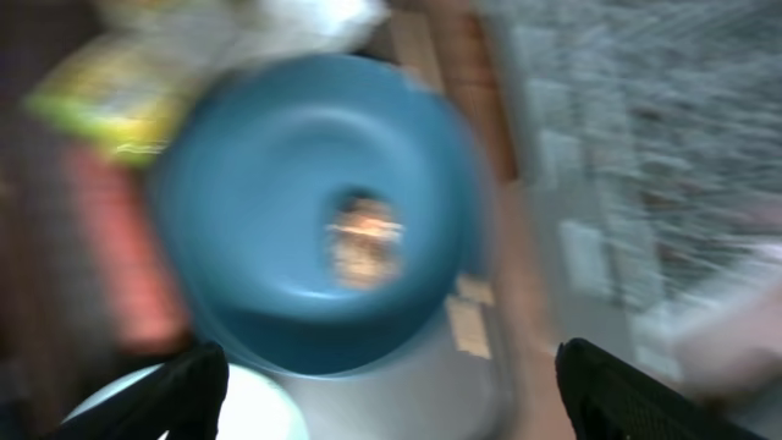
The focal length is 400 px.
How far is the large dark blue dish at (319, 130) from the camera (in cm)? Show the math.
Physical size: about 20.3 cm
Opposite edges: (271, 68), (381, 357)
Size in pixels = sqrt((381 - 271)^2 + (357 - 68)^2) = 309 px
Distance from the camera = focal length * physical size / size in pixels = 400 * 20.3 / 309 = 26.3 cm
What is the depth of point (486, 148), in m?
0.338
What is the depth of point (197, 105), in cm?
25.1
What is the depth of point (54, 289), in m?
0.230
